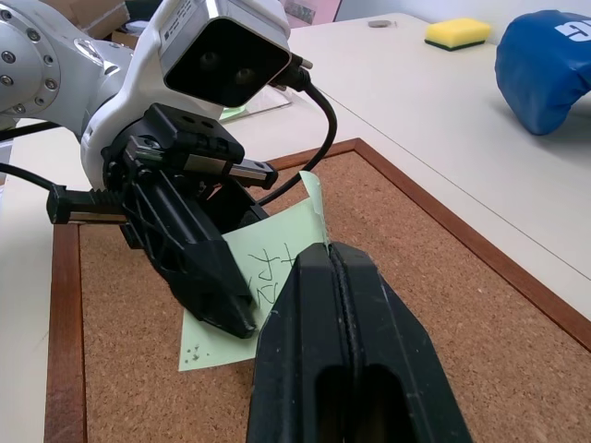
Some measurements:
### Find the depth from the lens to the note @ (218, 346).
116 mm

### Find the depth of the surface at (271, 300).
115 mm

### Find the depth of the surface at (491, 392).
183 mm

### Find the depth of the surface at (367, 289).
71 mm

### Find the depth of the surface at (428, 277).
241 mm

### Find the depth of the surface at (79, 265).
267 mm

